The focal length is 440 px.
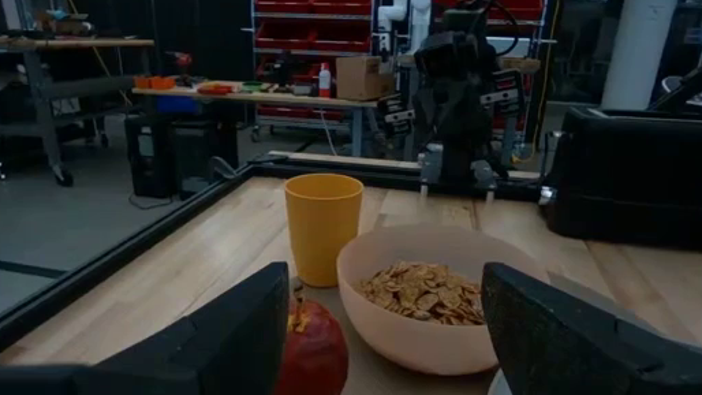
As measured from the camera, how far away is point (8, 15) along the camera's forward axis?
4.600m

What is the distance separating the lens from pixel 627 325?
71 mm

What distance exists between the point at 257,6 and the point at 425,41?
4.856 metres

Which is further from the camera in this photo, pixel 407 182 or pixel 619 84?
pixel 619 84

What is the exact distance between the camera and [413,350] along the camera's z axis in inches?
12.03

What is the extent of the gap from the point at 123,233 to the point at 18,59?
84.97 inches

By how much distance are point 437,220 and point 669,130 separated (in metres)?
0.307

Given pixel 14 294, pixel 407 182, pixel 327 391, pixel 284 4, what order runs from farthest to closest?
pixel 284 4 → pixel 14 294 → pixel 407 182 → pixel 327 391

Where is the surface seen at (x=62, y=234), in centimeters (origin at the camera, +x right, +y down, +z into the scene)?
(-173.2, 22.2, 263.7)

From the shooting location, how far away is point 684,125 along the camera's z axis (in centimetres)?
53.9

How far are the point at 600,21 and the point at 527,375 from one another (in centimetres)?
611.9

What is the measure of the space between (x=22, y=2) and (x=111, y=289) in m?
5.665

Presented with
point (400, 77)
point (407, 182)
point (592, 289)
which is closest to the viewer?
point (592, 289)

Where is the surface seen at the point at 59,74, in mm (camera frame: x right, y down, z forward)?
(-2394, -1008, 3641)

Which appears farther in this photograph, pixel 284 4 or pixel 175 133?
pixel 284 4

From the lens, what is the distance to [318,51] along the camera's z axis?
4.798m

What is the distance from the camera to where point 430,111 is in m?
0.563

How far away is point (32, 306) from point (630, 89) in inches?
237.02

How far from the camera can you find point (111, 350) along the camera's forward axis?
350 mm

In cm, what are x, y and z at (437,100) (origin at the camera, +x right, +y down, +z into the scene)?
(11.3, -12.6, 57.8)

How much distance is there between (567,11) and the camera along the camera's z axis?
5.143 m

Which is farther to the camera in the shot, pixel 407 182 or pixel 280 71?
pixel 280 71

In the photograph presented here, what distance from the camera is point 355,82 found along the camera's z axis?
9.414 ft
